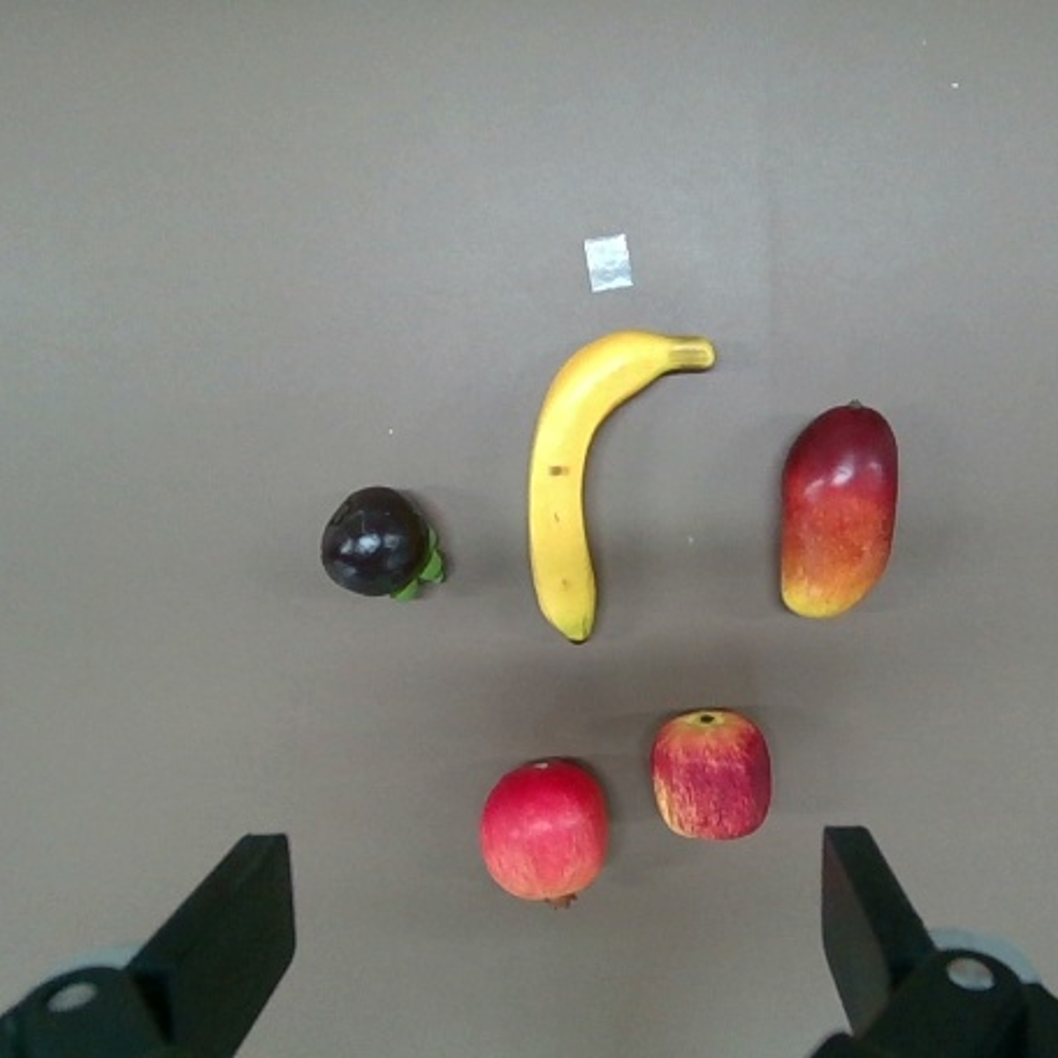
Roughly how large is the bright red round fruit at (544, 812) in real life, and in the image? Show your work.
Physical span ≈ 7.7 cm
Endpoints: (544, 762), (544, 901)
Span in the image = 901 - 762 = 139 px
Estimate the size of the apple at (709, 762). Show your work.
Physical span ≈ 7.2 cm
Endpoints: (709, 708), (709, 838)
Span in the image = 838 - 708 = 130 px
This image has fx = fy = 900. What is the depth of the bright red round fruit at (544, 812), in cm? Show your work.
Distance from the camera = focal length · physical span / span in the image = 900 · 7.7 / 139 = 49.9 cm
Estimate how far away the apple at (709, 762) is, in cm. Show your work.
Distance from the camera = focal length · physical span / span in the image = 900 · 7.2 / 130 = 49.8 cm
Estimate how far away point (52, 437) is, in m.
0.547
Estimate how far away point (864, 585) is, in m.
0.497
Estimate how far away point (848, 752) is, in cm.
55.9
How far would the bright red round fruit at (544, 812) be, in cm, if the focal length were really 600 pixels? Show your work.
Distance from the camera = focal length · physical span / span in the image = 600 · 7.7 / 139 = 33.2 cm
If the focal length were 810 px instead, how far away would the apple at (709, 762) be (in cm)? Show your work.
Distance from the camera = focal length · physical span / span in the image = 810 · 7.2 / 130 = 44.9 cm
